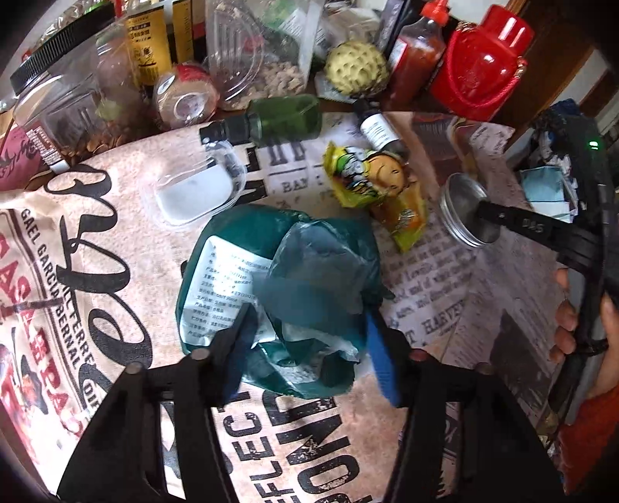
Depth reading at point [356, 72]? Roughly is fine.
=> 19 cm
Based on this photo, what's the distance between point [464, 286] and point [377, 104]? Roughly is fine.
=> 21 cm
Determine whether point [464, 286] is located at a distance greater than 37 cm from the camera.
=> no
